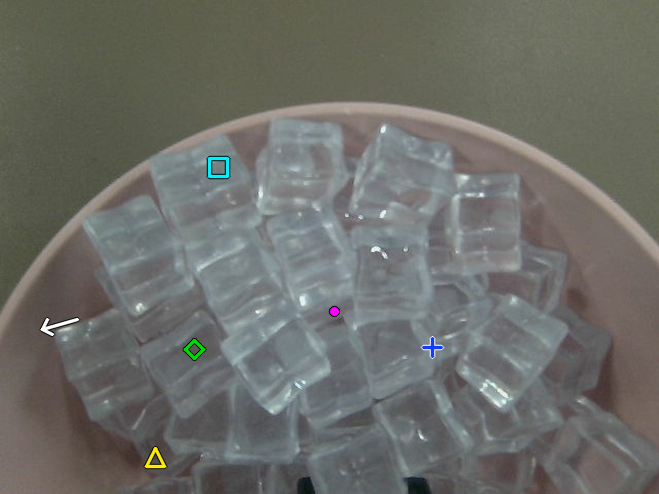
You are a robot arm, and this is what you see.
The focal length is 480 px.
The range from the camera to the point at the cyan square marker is 5 inches.
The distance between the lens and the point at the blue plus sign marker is 6 inches.
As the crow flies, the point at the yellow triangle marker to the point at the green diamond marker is 2 inches.
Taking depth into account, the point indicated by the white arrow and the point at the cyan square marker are 3 inches apart.
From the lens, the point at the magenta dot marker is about 6 inches away.
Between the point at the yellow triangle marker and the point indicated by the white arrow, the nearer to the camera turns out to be the point indicated by the white arrow.
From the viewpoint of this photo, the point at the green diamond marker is 6 inches away.
